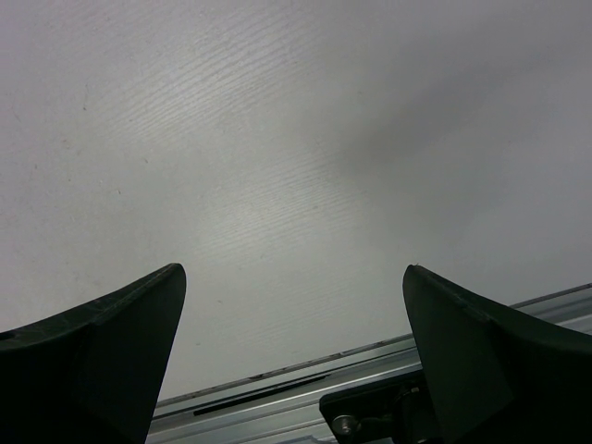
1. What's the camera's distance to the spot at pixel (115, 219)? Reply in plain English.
Roughly 12.3 in from the viewpoint.
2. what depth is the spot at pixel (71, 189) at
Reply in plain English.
I'd say 12.0 in.
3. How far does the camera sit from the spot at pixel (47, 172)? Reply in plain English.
11.8 in.
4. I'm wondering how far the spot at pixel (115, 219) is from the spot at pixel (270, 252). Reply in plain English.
Roughly 5.4 in.
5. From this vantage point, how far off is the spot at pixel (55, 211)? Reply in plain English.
Depth: 12.4 in.
